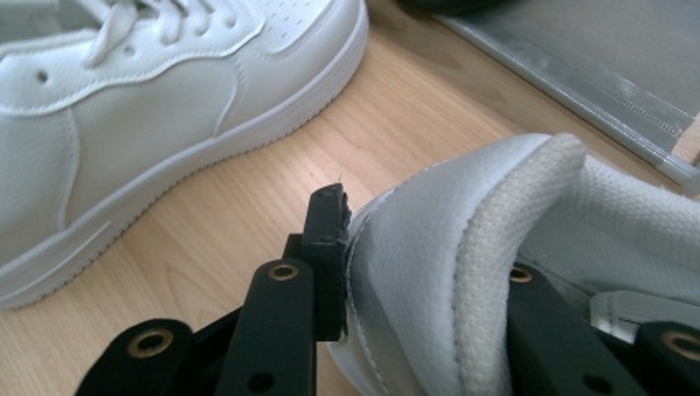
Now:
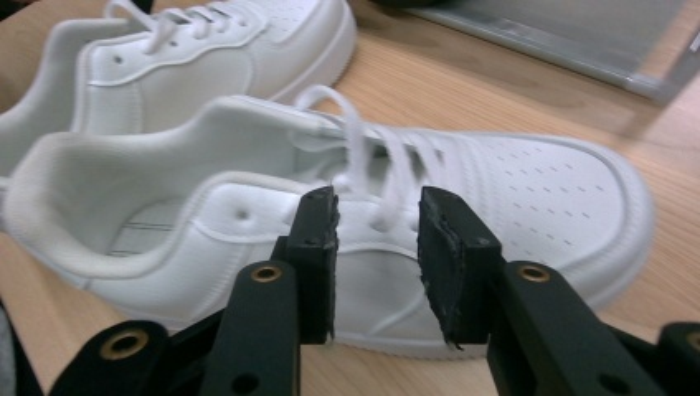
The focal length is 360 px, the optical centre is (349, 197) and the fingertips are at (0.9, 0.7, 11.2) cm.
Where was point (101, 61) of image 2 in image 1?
[15, 79]
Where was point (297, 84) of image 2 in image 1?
[286, 106]
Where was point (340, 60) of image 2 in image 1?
[345, 73]
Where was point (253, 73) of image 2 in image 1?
[237, 92]
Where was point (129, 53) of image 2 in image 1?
[60, 66]
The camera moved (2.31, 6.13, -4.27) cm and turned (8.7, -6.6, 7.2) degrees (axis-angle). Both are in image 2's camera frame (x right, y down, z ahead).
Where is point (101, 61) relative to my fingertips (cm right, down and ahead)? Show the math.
Match in image 1: (15, 79)
Lens distortion: small
Corrected for the turn = (15, 79) rotated by (-8.7, 6.6, -7.2) degrees = (85, 180)
Disparity in y = 180 - 61 = 119 px
Pixels from centre = 180 - 197 = -17 px
Depth = (focal length × move down - pixels from centre × move ahead) / disparity = (360 × 6.13 - (-17) × (-4.27)) / 119 = (2206.8 - 72.59) / 119 = 2134.21 / 119 = 17.9 cm
Right of the camera = (x - centre x) × depth / focal length = (101 - 349) × 17.9 / 360 = -12.3 cm
Down from the camera = (y - centre y) × depth / focal length = (61 - 197) × 17.9 / 360 = -6.8 cm
From the fingertips = (right, down, depth) - fingertips = (-12.3, -6.8, 17.9) - (0.9, 0.7, 11.2) = (-13.2, -7.5, 6.7) cm
Would the fingertips close on that exact spot? no
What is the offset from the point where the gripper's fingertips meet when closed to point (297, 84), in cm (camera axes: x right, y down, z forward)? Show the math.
Match in image 1: (286, 106)
Lens distortion: small
Corrected for the turn = (286, 106) rotated by (-8.7, 6.6, -7.2) degrees = (322, 169)
Disparity in y = 169 - 84 = 85 px
Pixels from centre = 169 - 197 = -28 px
Depth = (focal length × move down - pixels from centre × move ahead) / disparity = (360 × 6.13 - (-28) × (-4.27)) / 85 = (2206.8 - 119.56) / 85 = 2087.24 / 85 = 24.6 cm
Right of the camera = (x - centre x) × depth / focal length = (297 - 349) × 24.6 / 360 = -3.6 cm
Down from the camera = (y - centre y) × depth / focal length = (84 - 197) × 24.6 / 360 = -7.7 cm
From the fingertips = (right, down, depth) - fingertips = (-3.6, -7.7, 24.6) - (0.9, 0.7, 11.2) = (-4.5, -8.4, 13.4) cm
Would the fingertips close on that exact spot? no
